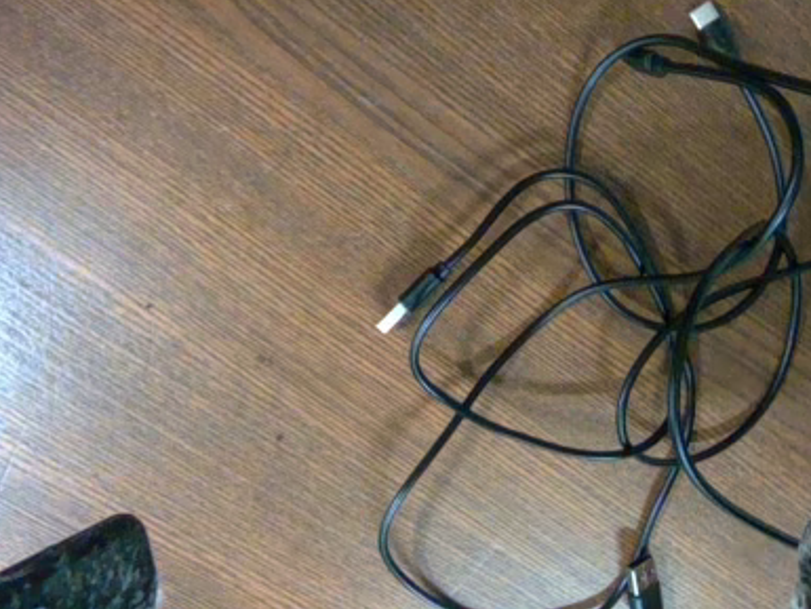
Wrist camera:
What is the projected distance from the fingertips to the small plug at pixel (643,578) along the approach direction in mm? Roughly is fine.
Around 132mm.
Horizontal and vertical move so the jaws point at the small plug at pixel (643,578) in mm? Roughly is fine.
61mm to the right, then 145mm down.
